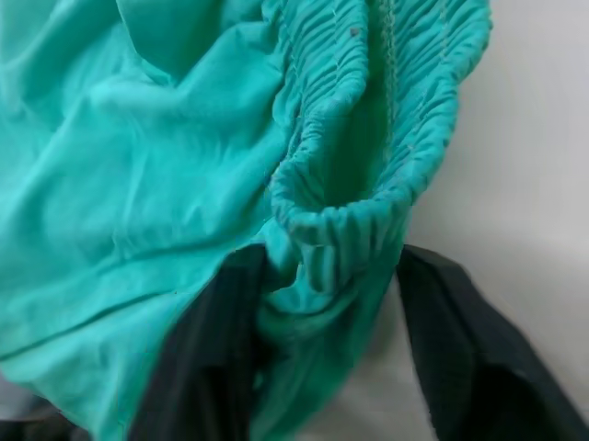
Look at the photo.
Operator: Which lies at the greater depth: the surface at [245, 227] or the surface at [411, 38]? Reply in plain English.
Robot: Between the surface at [245, 227] and the surface at [411, 38], the more distant from the lens is the surface at [245, 227].
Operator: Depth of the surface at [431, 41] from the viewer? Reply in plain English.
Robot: The surface at [431, 41] sits 78 mm from the camera.
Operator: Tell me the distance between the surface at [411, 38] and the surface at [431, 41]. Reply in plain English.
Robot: The distance separating the surface at [411, 38] and the surface at [431, 41] is roughly 5 mm.
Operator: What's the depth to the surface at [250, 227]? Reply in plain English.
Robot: In this image, the depth of the surface at [250, 227] is roughly 111 mm.
